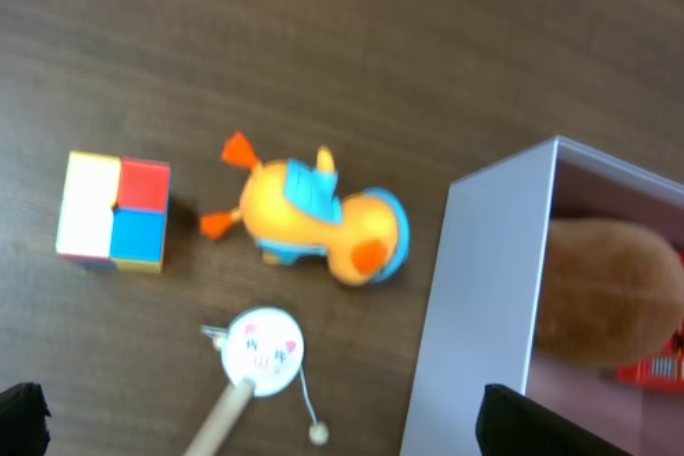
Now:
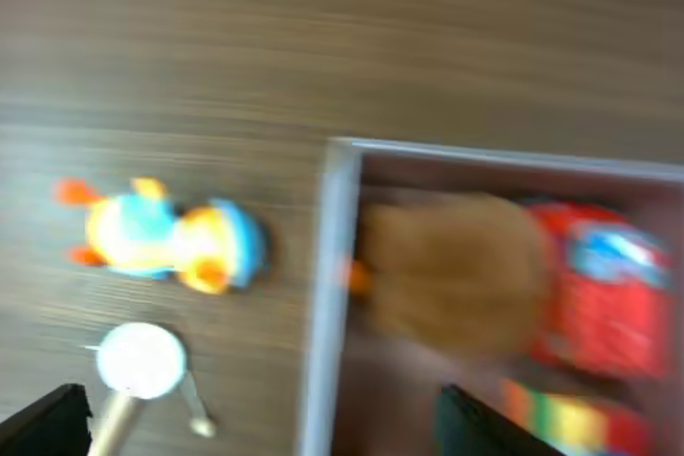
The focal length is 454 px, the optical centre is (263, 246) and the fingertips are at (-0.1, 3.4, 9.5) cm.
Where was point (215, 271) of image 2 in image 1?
[375, 257]
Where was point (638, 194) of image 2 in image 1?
out of view
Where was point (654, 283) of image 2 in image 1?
out of view
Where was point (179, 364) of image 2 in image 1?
[298, 360]
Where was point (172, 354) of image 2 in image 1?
[295, 348]
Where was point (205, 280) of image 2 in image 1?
[356, 268]
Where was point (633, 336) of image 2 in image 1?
out of view
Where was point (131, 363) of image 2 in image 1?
[256, 351]
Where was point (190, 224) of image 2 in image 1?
[355, 206]
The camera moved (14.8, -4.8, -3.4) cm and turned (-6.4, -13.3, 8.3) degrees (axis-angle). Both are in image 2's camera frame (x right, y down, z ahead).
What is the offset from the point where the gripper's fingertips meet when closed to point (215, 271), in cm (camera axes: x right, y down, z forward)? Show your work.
In image 1: (375, 257)
Lens distortion: small
Without the rotation = (375, 257) rotated by (6.4, 13.3, -8.3) degrees = (493, 179)
Disparity in x = 493 - 215 = 278 px
Pixels from centre = 493 - 263 = 230 px
Depth = (focal length × move right - pixels from centre × move ahead) / disparity = (454 × 14.8 - 230 × (-3.4)) / 278 = (6719.2 - (-782)) / 278 = 7501.2 / 278 = 27.0 cm
Right of the camera = (x - centre x) × depth / focal length = (215 - 263) × 27.0 / 454 = -2.9 cm
Down from the camera = (y - centre y) × depth / focal length = (271 - 246) × 27.0 / 454 = 1.5 cm
From the fingertips = (right, down, depth) - fingertips = (-2.9, 1.5, 27.0) - (-0.1, 3.4, 9.5) = (-2.8, -1.9, 17.5) cm
Is that point where the fingertips would close? no
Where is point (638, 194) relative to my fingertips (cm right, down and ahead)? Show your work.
In image 1: out of view, so can't triangulate
Depth ≈ 24.8 cm
Right of the camera ≈ 20.8 cm
Down from the camera ≈ -2.9 cm
From the fingertips = (right, down, depth) - fingertips = (20.8, -2.9, 24.8) - (-0.1, 3.4, 9.5) = (20.9, -6.3, 15.3) cm
Is that point where the fingertips would close? no
